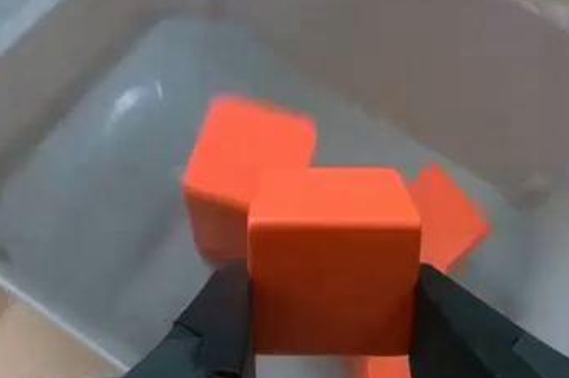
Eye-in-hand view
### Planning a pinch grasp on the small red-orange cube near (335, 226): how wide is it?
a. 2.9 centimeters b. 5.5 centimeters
a

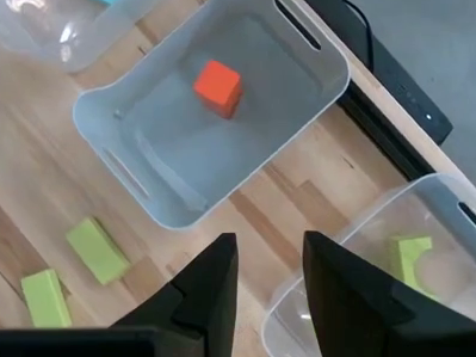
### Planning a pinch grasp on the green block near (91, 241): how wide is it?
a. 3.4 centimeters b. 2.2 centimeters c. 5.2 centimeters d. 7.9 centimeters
a

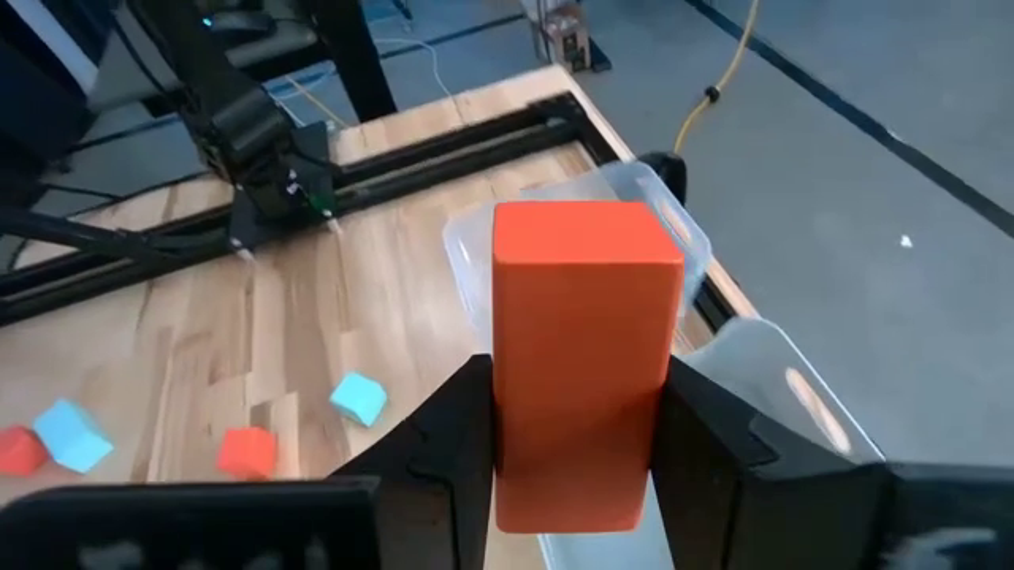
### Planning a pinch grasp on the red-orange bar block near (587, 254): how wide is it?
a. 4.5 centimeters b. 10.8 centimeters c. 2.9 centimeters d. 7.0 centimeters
c

